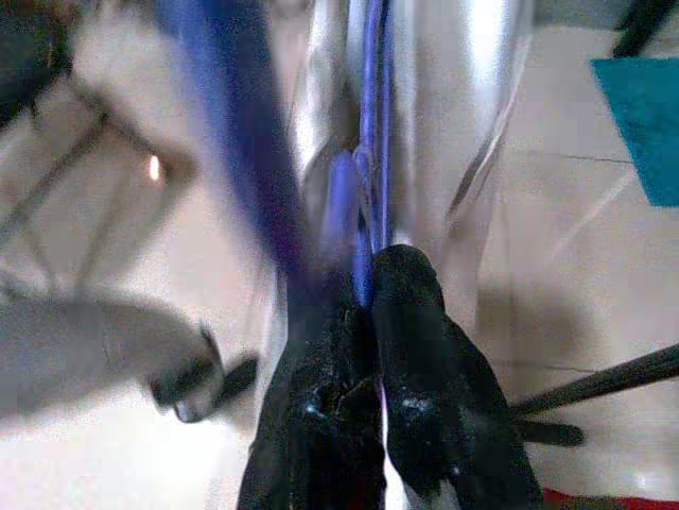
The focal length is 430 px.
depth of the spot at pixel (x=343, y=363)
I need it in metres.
0.066 metres
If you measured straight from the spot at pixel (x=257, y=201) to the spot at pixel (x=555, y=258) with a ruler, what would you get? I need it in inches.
39.4 inches
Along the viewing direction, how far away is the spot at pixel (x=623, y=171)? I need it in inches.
42.8 inches
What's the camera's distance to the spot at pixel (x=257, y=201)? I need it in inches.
3.9 inches
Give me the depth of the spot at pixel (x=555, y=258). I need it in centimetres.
96.3 centimetres
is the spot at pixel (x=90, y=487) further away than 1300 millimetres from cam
No
